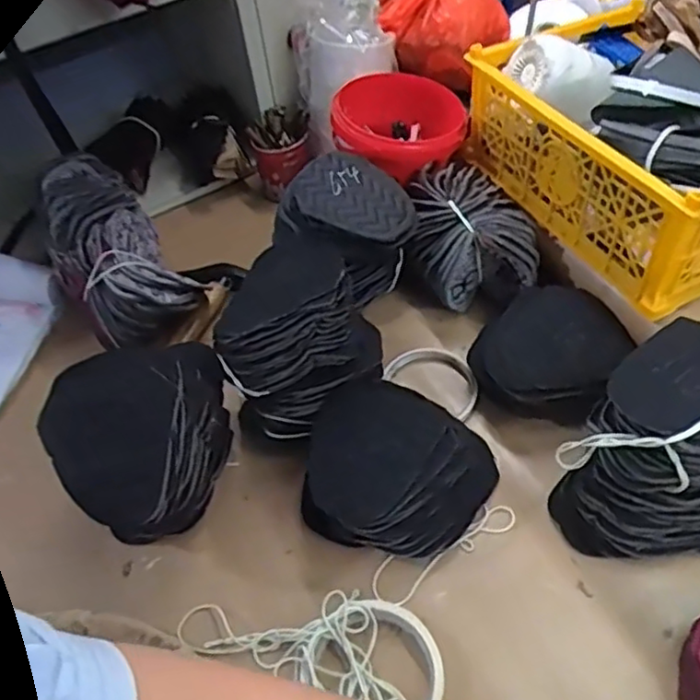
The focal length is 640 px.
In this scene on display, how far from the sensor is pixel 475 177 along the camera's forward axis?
57.1 centimetres

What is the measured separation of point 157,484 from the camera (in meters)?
0.399

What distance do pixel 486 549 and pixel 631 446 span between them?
13.6 cm

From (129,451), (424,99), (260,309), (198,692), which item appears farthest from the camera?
(424,99)

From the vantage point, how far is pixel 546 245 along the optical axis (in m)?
0.554

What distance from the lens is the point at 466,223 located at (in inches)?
21.92

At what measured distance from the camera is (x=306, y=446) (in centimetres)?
49.9

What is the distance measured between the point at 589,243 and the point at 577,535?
242mm

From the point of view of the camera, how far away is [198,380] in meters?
0.436

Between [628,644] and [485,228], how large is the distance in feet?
1.079

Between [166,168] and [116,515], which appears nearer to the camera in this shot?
[116,515]

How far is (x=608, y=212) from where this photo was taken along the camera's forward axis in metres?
0.503

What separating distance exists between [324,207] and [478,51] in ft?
0.664

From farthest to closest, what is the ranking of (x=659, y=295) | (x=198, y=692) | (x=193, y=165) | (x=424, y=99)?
(x=193, y=165) → (x=424, y=99) → (x=659, y=295) → (x=198, y=692)

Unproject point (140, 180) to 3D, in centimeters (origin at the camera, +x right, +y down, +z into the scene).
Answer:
(-21.1, -17.1, 64.5)

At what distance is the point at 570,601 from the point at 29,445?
0.420 m

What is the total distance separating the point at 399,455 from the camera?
44.2 centimetres

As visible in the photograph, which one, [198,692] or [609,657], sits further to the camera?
[609,657]

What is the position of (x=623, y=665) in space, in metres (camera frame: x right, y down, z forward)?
(0.177, 0.204, 0.415)

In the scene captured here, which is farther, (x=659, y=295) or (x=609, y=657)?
(x=659, y=295)

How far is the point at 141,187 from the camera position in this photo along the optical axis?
25.83 inches

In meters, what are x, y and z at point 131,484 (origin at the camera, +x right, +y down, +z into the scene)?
(-0.137, 0.085, 0.402)

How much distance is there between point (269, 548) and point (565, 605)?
8.26 inches
